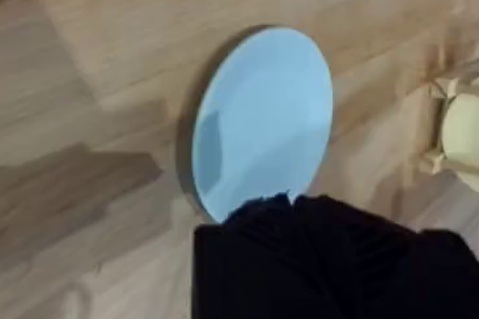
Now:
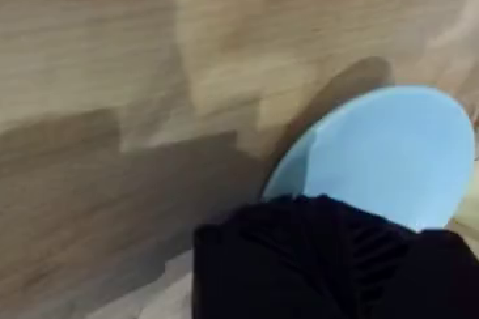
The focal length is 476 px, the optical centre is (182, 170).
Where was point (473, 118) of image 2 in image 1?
[438, 58]
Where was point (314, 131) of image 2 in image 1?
[206, 97]
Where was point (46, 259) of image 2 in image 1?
out of view
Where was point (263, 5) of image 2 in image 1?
[118, 5]
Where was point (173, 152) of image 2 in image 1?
[79, 129]
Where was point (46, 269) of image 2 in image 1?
out of view
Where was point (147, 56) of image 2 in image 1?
[24, 61]
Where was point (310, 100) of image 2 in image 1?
[205, 69]
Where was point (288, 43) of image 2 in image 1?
[158, 29]
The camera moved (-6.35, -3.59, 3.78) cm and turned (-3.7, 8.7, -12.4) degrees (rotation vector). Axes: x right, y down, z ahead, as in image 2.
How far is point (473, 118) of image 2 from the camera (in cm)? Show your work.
Match in image 1: (438, 58)
Lens distortion: small
Corrected for the turn = (438, 58) rotated by (3.7, -8.7, 12.4) degrees = (374, 81)
Shift in x = 374 - 473 = -99 px
Pixels from centre = 374 - 182 = 192 px
Depth = (focal length * move right - pixels from centre * move ahead) / shift = (476 * (-6.35) - 192 * 3.78) / (-99) = (-3022.6 - 725.76) / (-99) = -3748.36 / (-99) = 37.9 cm
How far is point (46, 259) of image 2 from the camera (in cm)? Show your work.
Match in image 1: out of view, so can't triangulate
Estimated depth: about 13.5 cm
